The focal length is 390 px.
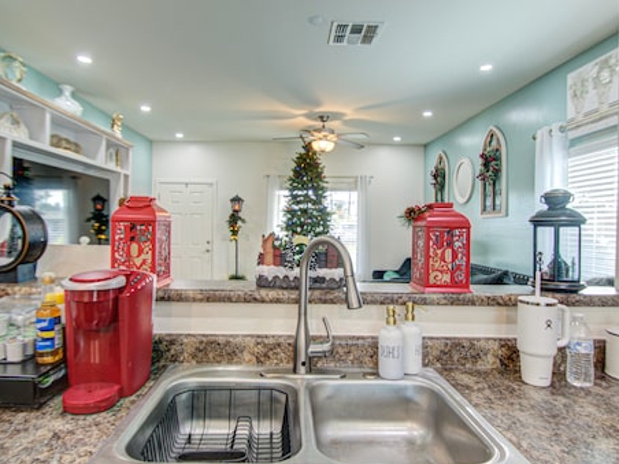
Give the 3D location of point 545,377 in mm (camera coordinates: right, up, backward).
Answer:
(615, -377, -967)

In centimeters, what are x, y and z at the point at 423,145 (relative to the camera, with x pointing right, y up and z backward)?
(194, 145, -633)

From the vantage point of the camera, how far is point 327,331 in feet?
3.56

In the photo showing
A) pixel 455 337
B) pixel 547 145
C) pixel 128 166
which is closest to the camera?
pixel 455 337

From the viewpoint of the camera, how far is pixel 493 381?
1012 millimetres

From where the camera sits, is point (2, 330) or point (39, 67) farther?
point (39, 67)

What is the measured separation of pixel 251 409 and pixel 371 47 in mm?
2664

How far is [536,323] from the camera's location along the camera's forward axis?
969 mm

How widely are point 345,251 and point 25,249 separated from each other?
1.02 meters

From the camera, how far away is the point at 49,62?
3469mm

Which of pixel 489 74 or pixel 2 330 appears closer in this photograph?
pixel 2 330

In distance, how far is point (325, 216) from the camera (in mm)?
4418

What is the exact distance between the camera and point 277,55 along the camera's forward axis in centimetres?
310

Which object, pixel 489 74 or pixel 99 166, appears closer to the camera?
pixel 489 74

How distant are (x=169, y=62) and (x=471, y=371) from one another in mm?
3322

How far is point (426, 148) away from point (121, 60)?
15.0 ft

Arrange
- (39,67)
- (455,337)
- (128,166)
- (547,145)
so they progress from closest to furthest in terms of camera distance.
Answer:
(455,337)
(547,145)
(39,67)
(128,166)

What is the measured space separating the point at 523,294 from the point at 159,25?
9.24 feet

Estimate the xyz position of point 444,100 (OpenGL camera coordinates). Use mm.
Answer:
(1447, 1404, -3973)

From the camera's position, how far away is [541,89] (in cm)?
319

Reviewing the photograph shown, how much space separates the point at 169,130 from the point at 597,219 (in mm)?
5386

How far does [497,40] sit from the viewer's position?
103 inches

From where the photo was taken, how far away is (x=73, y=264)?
152cm
